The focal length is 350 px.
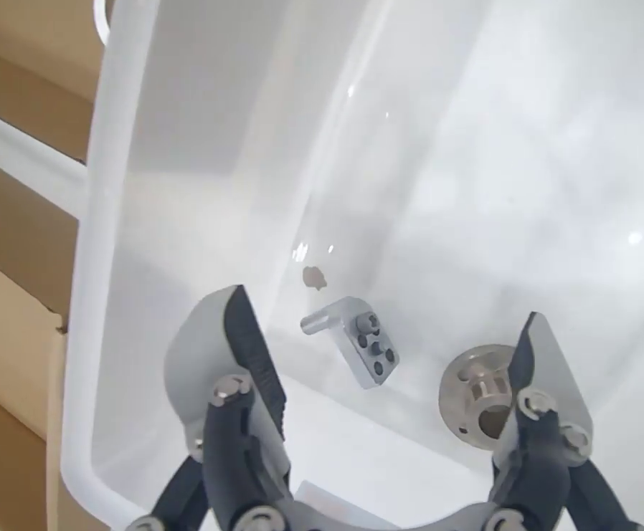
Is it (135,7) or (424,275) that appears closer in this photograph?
(135,7)

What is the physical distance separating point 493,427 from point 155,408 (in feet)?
0.451

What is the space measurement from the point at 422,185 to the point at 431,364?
82mm

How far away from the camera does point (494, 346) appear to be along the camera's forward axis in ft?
0.469

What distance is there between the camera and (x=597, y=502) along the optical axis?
62 millimetres

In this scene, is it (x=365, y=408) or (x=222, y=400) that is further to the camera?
(x=365, y=408)

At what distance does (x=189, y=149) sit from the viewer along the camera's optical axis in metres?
0.104

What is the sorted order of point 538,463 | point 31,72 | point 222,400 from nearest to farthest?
point 538,463, point 222,400, point 31,72

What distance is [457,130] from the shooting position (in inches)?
5.34

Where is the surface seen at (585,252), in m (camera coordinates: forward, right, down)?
(0.127, 0.106, -0.006)

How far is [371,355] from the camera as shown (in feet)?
0.475

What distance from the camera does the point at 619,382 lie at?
5.09 inches

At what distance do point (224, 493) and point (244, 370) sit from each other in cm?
3.6

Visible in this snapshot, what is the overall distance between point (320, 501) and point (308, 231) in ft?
0.540

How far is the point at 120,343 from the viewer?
11.2cm

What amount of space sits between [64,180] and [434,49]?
0.200 m

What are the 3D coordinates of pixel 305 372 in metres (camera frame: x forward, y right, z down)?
(0.180, -0.009, 0.057)

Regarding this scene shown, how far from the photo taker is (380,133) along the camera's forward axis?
146mm

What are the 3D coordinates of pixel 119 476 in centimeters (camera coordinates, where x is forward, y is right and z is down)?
(11.5, -7.0, 7.2)

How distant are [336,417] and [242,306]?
3.95 inches

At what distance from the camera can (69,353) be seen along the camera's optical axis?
0.105 metres

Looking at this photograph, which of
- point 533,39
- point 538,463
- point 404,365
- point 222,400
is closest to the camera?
point 538,463
